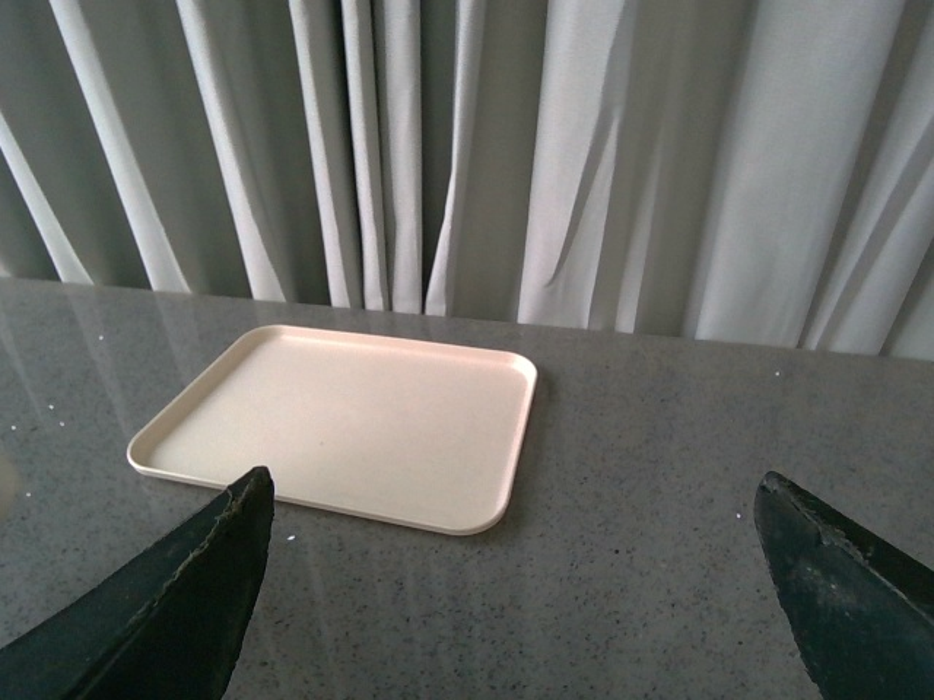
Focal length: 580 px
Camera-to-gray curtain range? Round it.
Close to 0.50 m.

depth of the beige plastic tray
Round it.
I'd estimate 0.48 m.

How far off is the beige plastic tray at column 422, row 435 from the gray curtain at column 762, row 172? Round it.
They're about 0.37 m apart.

